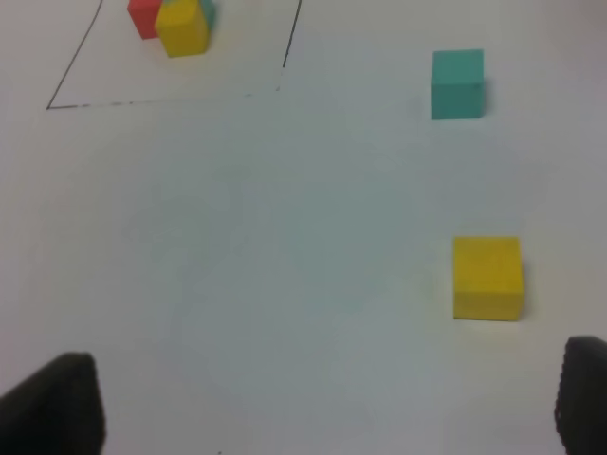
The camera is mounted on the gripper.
Which side of the yellow cube located at (487, 277) do I put my fingers on to slide it farther from the gripper, left or right, in the camera view? left
A vertical line starts at the photo's centre and slides sideways. To cross the teal cube located at (457, 83) before reaching a side edge, which way should it slide, right or left? right
